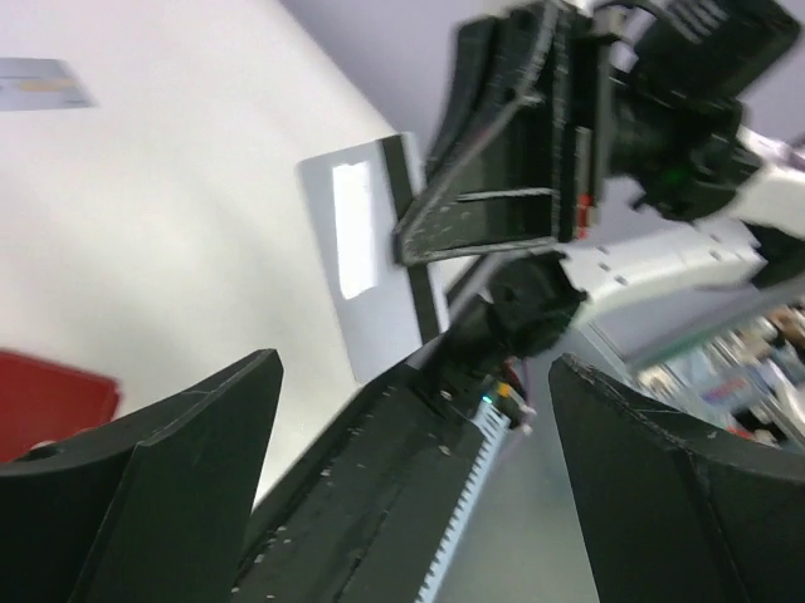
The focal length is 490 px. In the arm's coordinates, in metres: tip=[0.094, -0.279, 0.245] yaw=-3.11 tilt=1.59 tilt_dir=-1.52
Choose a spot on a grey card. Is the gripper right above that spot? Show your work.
Grey card: at (34, 84)
Going straight down, the gripper lands at: (180, 543)
Offset right in the image ≈ -0.218 m
Offset up in the image ≈ 0.309 m
Image right, in the arm's axes = (cos(yaw), sin(yaw)) = (cos(-3.11), sin(-3.11)) = (-1.000, -0.032)
Image up, in the arm's axes = (-sin(yaw), cos(yaw)) = (0.032, -1.000)
Move = offset right × image right + offset up × image up = -0.218 × (-1.000, -0.032) + 0.309 × (0.032, -1.000) = (0.228, -0.302) m
Target = tip + move = (0.094, -0.279) + (0.228, -0.302) = (0.322, -0.581) m
Length of the move = √(0.228² + (-0.302)²) = 0.378 m
Lined up (within 0.02 m)? 0.378 ≥ 0.02, so no
